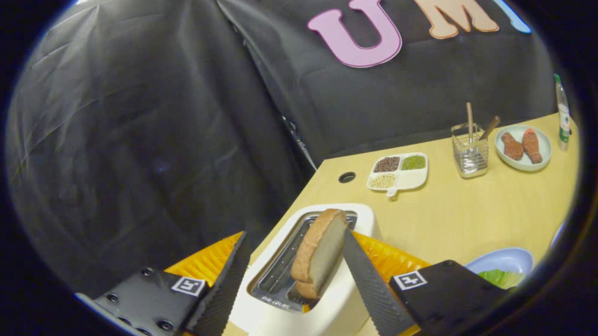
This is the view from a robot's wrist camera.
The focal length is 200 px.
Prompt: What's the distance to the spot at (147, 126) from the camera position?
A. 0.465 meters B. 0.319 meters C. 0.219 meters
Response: A.

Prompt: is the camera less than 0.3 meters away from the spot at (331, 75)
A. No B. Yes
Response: A.

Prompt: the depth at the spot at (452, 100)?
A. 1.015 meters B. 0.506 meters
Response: B.

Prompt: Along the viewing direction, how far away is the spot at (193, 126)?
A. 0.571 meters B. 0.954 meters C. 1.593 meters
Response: A.

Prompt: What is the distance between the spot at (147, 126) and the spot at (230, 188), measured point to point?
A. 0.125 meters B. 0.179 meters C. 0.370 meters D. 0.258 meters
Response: C.

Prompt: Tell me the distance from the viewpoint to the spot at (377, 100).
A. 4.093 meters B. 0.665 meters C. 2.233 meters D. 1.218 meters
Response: B.

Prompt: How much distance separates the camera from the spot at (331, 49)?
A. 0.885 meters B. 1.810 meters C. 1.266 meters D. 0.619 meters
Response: D.

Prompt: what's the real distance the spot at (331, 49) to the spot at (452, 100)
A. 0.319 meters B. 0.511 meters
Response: B.

